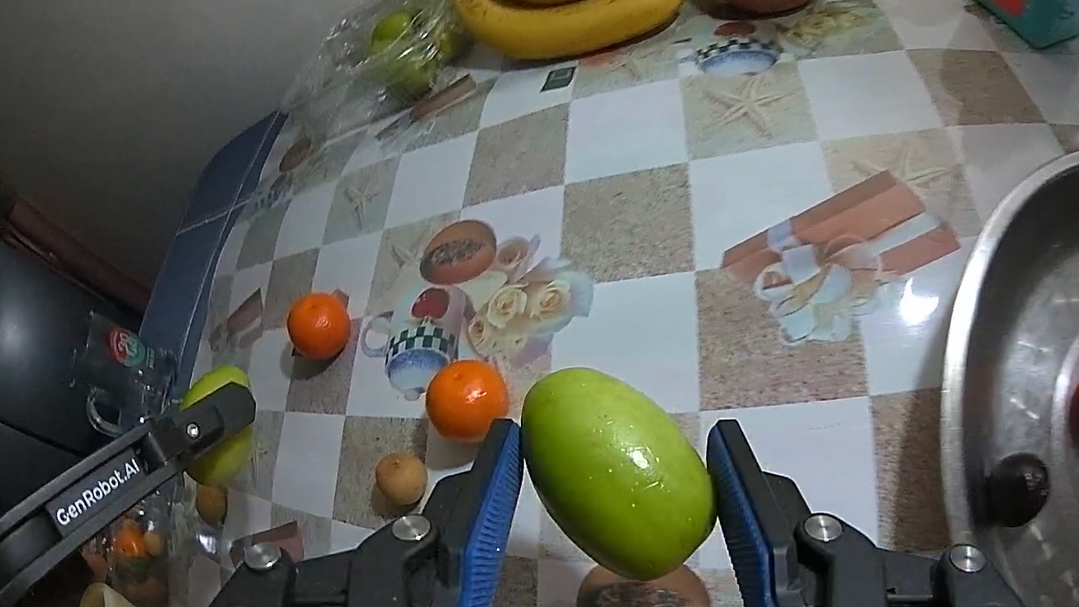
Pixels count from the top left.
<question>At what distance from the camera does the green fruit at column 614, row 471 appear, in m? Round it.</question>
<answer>0.10 meters</answer>
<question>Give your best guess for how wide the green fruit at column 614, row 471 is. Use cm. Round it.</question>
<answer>3 centimeters</answer>
